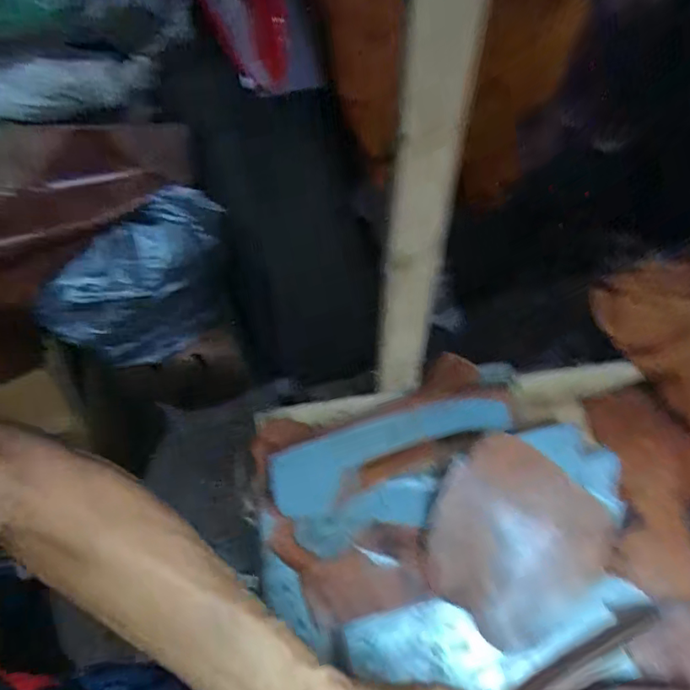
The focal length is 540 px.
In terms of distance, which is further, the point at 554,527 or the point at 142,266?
the point at 142,266

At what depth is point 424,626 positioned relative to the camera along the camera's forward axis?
16.97 inches

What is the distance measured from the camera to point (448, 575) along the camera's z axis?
450 mm

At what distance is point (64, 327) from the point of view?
104.7 centimetres

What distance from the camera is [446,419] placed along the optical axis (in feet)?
1.66

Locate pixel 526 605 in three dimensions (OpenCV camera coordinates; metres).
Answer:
(0.150, 0.215, 0.444)

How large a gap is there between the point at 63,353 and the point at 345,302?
0.63 meters

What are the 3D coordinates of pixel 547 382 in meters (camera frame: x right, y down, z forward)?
(0.205, 0.038, 0.544)

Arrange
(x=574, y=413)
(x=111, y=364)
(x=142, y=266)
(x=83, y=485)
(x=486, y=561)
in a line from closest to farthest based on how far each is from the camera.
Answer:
(x=83, y=485) → (x=486, y=561) → (x=574, y=413) → (x=142, y=266) → (x=111, y=364)

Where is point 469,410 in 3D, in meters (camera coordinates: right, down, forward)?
(0.118, 0.062, 0.509)

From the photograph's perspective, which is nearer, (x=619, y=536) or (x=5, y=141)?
(x=619, y=536)

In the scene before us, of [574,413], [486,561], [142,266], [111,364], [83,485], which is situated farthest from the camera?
[111,364]

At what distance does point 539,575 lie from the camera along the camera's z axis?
1.488 ft

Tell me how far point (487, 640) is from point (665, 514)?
19.7cm

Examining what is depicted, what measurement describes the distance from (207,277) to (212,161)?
24.3 centimetres

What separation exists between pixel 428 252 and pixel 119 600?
0.29 meters

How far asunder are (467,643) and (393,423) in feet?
0.61

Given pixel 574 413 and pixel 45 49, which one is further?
pixel 45 49

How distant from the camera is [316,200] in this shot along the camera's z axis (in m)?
1.15

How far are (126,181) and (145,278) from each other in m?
0.21

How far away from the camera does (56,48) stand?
103.9 cm

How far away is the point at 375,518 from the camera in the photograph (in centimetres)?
46.6

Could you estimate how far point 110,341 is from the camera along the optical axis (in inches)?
43.47
